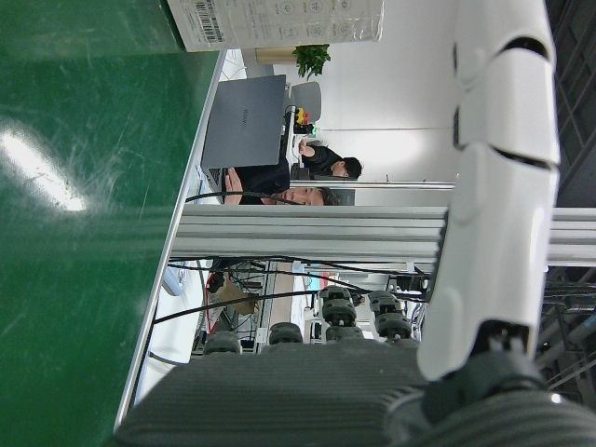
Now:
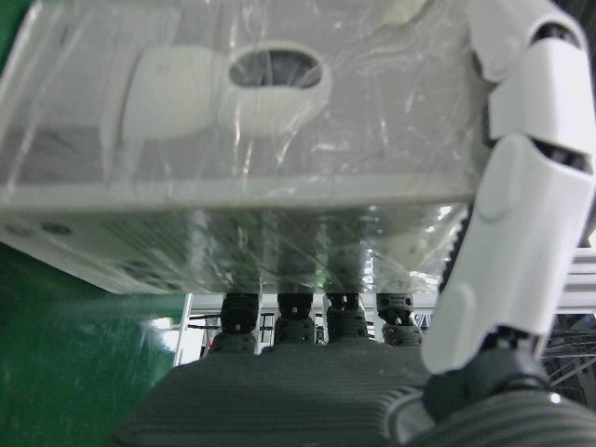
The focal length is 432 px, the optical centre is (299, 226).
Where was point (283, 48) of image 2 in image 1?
out of view
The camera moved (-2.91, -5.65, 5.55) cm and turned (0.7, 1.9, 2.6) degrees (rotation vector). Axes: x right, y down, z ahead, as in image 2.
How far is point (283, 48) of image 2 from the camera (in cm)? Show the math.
Same point in image 1: out of view, so can't triangulate
Depth ≈ 17.3 cm
